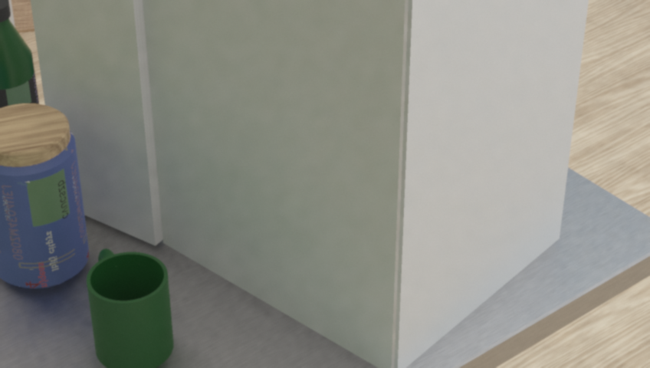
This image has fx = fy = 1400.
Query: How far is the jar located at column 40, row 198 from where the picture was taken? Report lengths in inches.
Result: It's 46.2 in away.
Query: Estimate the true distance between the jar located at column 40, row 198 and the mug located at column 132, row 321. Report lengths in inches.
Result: It's about 5.6 in.
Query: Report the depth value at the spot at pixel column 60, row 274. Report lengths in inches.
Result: I'd say 48.3 in.
